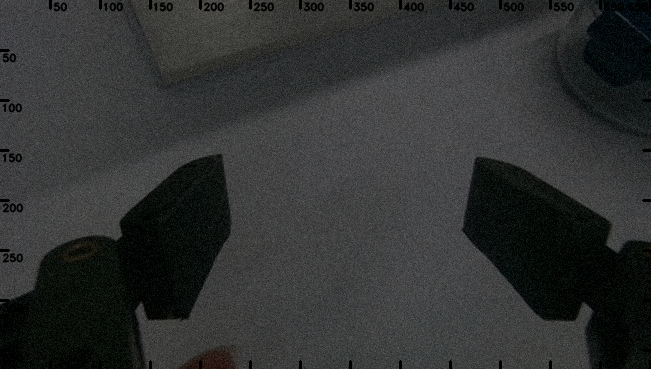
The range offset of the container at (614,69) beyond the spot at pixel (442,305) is 3 cm.
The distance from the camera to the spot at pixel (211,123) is 21 cm.
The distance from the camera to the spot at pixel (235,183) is 20 cm.
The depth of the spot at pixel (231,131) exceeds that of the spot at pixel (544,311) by 13 cm.
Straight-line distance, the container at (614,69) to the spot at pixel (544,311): 21 cm.
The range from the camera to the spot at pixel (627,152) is 24 cm.
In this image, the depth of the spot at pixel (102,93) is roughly 22 cm.
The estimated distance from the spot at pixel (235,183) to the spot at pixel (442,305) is 13 cm.
